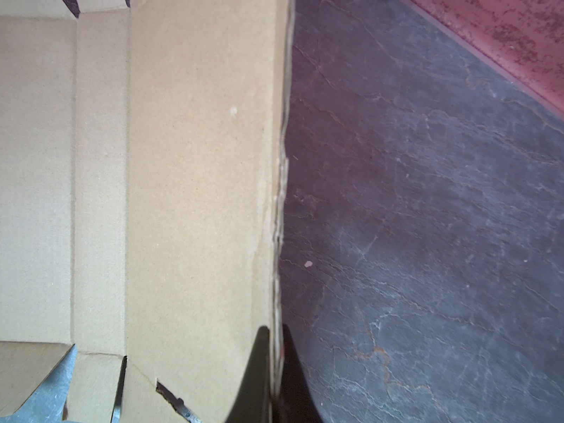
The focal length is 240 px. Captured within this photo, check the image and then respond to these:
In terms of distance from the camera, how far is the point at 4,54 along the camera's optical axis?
0.17 meters

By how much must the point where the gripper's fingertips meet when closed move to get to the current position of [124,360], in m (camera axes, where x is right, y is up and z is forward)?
(-0.121, -0.065, 0.093)

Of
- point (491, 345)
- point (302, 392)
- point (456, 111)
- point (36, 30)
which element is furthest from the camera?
point (456, 111)

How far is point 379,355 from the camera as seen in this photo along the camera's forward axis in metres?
0.22

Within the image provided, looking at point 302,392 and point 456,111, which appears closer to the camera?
point 302,392

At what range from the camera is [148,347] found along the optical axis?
0.18 metres

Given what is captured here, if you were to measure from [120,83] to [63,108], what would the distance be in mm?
53

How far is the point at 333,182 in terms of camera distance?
23.9 centimetres

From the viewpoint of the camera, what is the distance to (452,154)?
0.823 ft

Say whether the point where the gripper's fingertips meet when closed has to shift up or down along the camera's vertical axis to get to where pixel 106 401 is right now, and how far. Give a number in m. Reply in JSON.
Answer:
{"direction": "down", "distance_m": 0.093}

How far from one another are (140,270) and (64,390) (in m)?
0.11

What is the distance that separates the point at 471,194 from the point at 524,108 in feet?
0.36

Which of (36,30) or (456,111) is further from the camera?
(456,111)

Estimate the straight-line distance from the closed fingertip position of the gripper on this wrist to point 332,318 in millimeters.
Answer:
144

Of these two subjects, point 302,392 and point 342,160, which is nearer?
point 302,392

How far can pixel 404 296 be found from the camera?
23.0cm

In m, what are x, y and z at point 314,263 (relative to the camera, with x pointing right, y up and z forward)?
(0.030, -0.045, 0.227)

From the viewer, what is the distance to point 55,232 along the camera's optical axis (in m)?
0.18

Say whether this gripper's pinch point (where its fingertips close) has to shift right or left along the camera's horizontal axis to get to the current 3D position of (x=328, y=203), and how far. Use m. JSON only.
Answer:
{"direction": "right", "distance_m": 0.051}

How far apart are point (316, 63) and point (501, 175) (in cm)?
21.7

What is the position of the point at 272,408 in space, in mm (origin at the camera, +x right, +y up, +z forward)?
(-3, -50, 66)

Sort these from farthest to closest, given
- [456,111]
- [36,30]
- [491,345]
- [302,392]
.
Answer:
[456,111]
[491,345]
[36,30]
[302,392]

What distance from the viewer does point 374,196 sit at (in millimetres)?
240

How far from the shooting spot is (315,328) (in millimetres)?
220

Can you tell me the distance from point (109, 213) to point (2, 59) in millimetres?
143

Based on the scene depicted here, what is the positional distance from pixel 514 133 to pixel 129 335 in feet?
1.33

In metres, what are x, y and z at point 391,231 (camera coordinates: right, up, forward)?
(0.104, -0.017, 0.237)
